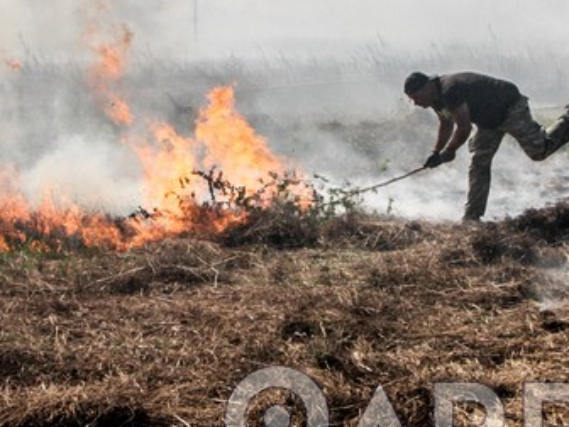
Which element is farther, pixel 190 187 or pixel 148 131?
pixel 148 131

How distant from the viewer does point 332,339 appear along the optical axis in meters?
4.94

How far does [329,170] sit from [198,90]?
9426mm

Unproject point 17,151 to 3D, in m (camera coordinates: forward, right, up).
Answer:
(11.11, -3.79, 0.88)

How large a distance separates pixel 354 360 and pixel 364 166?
8723 millimetres

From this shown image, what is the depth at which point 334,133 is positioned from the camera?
50.2 ft

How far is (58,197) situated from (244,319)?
4.45 metres

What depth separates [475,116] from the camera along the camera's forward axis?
920 cm

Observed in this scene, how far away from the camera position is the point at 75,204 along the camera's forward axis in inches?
347

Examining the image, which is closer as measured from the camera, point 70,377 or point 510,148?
point 70,377

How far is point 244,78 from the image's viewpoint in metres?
25.9

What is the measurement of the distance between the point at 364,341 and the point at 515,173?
27.1 ft

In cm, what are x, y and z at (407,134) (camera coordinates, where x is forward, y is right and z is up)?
(1508, 234, 151)

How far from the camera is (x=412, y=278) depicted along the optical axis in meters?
6.42

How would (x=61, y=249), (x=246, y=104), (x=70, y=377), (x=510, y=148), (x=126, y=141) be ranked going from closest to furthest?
(x=70, y=377) → (x=61, y=249) → (x=126, y=141) → (x=510, y=148) → (x=246, y=104)

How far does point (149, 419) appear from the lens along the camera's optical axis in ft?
13.1

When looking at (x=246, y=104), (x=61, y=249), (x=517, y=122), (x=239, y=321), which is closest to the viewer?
(x=239, y=321)

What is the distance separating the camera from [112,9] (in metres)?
13.0

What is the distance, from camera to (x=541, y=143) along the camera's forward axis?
9.45 meters

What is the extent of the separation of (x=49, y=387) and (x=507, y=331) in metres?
2.85

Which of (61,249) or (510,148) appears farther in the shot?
(510,148)

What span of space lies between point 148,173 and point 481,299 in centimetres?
498

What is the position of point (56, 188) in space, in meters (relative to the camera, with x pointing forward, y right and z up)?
(9.52, -2.76, 0.30)
